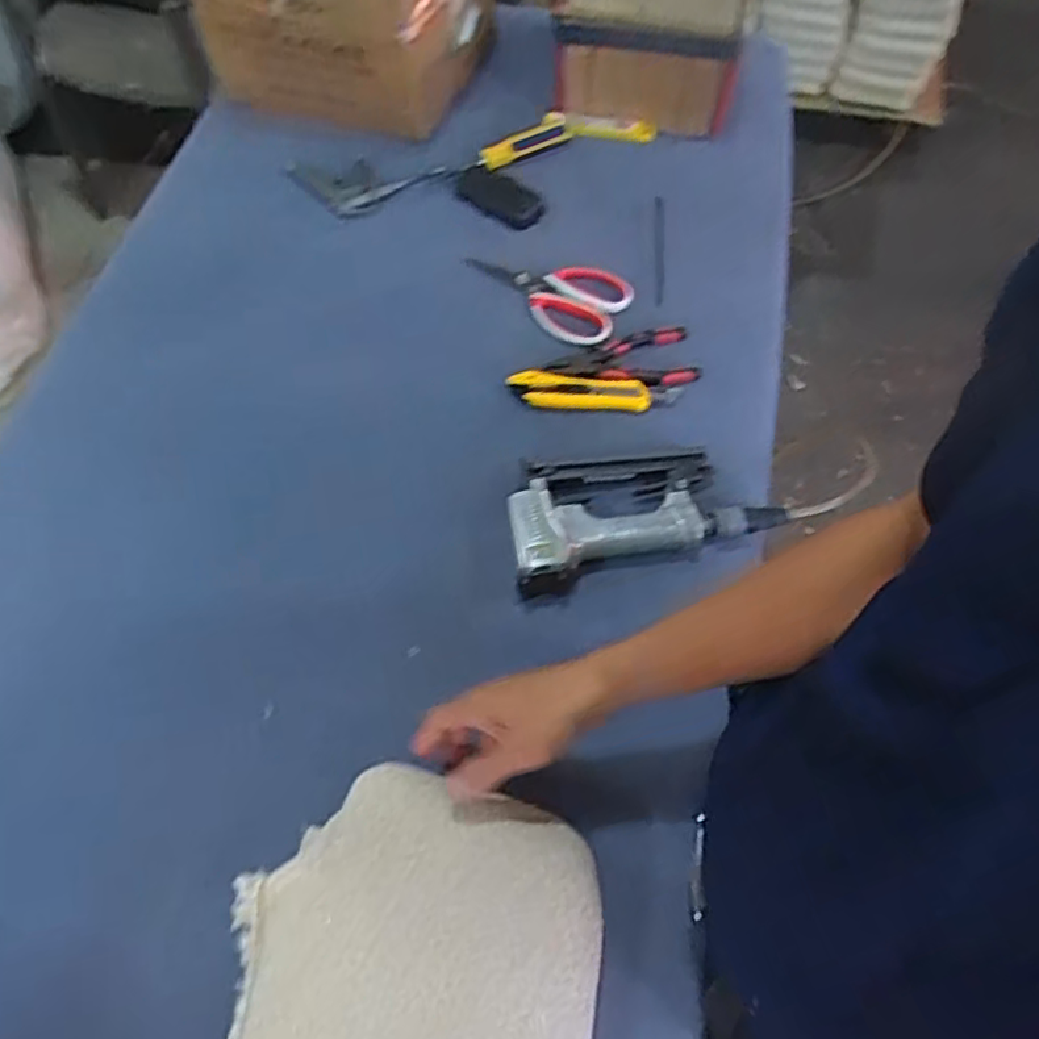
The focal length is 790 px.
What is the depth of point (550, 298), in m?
0.860
